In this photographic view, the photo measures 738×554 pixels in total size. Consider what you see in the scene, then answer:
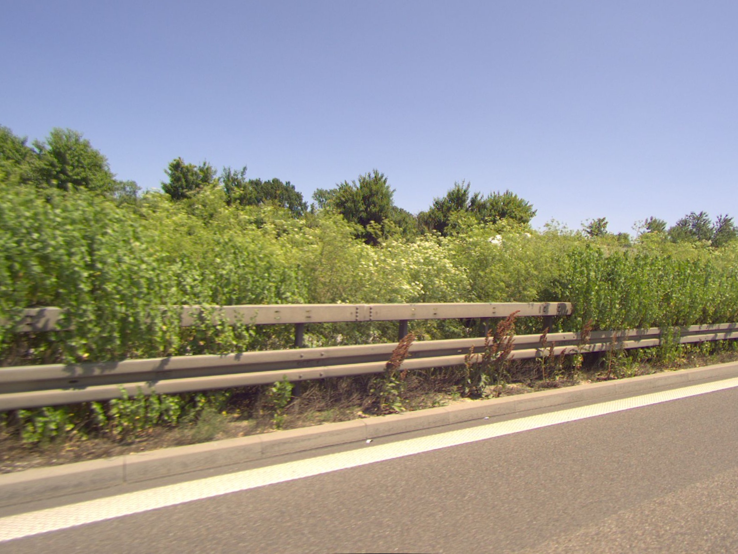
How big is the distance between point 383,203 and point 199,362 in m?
31.9

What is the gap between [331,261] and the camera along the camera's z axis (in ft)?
20.3

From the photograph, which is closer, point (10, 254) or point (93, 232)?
point (10, 254)

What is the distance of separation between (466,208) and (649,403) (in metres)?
36.1

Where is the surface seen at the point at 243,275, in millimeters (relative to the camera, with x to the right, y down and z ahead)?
(-1294, -15, 4744)

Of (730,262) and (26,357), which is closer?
(26,357)

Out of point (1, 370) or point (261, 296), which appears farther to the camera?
point (261, 296)

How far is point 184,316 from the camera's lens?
4180 millimetres

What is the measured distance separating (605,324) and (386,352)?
14.2ft

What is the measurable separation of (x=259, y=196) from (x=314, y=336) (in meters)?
27.9

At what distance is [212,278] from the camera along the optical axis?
532cm

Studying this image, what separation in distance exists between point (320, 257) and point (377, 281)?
794 mm

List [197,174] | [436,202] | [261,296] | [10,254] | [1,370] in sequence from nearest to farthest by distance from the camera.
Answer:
[10,254], [1,370], [261,296], [197,174], [436,202]

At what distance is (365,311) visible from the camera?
5157 mm

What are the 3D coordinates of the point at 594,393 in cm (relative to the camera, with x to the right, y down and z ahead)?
(304, 151, 600)

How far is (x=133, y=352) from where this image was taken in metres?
3.94

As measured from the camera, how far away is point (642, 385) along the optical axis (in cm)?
660

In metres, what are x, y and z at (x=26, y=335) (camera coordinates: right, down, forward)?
(-2.77, 0.46, 3.78)

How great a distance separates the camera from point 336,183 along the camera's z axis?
3861cm

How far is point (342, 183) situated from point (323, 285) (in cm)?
3404

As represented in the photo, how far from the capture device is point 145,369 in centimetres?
393

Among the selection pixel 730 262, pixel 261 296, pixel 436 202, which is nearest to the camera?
pixel 261 296

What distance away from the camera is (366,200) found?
3603 centimetres
